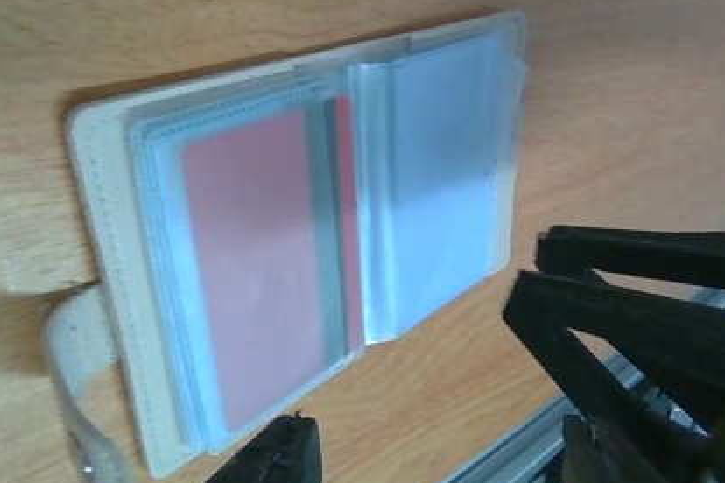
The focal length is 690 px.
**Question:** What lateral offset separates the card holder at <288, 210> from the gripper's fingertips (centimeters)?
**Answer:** Around 4.2 cm left.

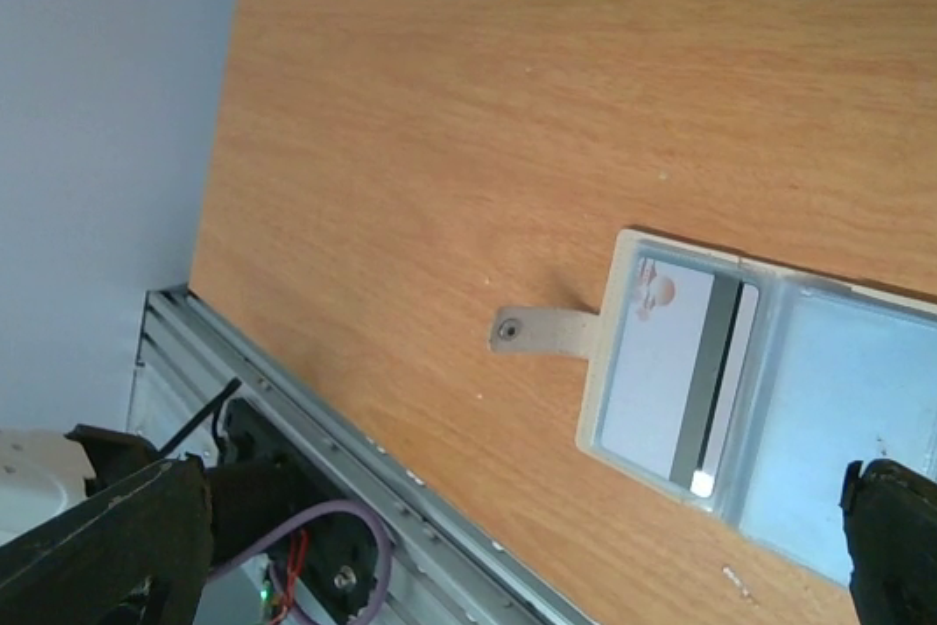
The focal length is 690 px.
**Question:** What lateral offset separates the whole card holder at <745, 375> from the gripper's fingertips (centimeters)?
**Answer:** Around 8.2 cm right.

